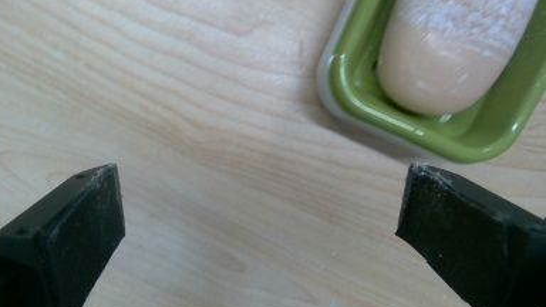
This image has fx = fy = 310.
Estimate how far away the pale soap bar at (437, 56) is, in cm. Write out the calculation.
Actual size ≈ 5.6 cm
Opposite edges: (380, 56), (511, 56)
Apparent size = 511 - 380 = 131 px
Depth = focal length × actual size / apparent size = 310 × 5.6 / 131 = 13.3 cm
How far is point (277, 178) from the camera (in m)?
0.178
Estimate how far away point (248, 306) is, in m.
0.190
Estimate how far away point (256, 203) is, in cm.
18.0
